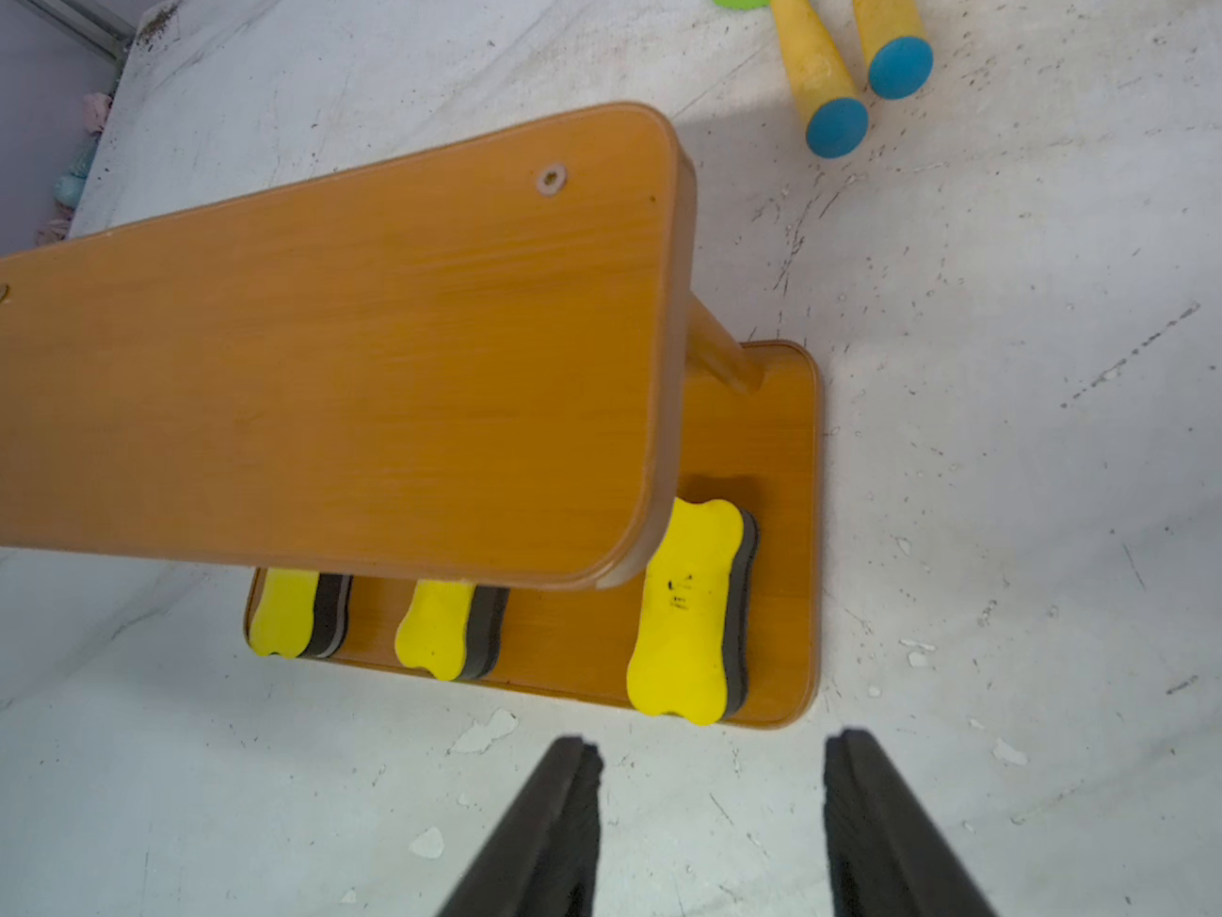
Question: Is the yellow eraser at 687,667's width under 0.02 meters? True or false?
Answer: False.

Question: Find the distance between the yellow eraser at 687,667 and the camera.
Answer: 0.217 meters.

